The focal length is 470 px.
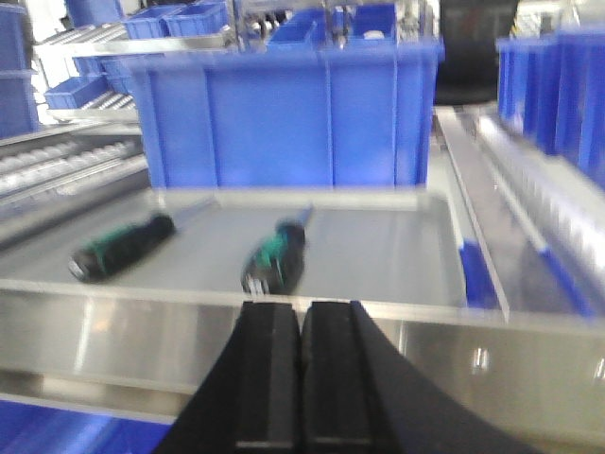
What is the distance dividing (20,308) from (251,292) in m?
0.16

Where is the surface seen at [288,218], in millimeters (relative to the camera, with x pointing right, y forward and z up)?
(-13, 455, -8)

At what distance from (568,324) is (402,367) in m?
0.17

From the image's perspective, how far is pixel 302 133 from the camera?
0.50 meters

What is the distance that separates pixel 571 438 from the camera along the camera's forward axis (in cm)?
22.8

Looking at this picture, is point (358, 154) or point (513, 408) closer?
point (513, 408)

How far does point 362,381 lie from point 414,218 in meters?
0.37

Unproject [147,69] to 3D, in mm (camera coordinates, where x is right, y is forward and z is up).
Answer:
(-167, 508, 153)

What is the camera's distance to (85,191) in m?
0.56

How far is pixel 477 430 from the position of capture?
0.222 feet

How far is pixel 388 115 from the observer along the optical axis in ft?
1.54

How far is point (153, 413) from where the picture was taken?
12.12 inches

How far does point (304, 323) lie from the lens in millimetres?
102

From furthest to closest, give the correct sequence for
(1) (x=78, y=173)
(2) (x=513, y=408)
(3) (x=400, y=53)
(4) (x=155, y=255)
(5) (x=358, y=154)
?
1. (1) (x=78, y=173)
2. (5) (x=358, y=154)
3. (3) (x=400, y=53)
4. (4) (x=155, y=255)
5. (2) (x=513, y=408)

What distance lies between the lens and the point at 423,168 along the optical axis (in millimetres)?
497

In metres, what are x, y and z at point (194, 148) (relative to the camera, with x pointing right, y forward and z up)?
(-0.123, 0.534, 0.072)

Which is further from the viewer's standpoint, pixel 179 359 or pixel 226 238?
pixel 226 238

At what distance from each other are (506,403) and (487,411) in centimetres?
1.1

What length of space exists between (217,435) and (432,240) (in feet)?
1.10

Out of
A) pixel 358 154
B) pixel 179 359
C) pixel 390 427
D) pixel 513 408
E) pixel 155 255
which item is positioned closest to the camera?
pixel 390 427

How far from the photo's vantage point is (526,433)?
23.6cm

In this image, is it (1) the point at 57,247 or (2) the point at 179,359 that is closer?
(2) the point at 179,359

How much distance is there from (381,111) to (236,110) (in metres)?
0.15
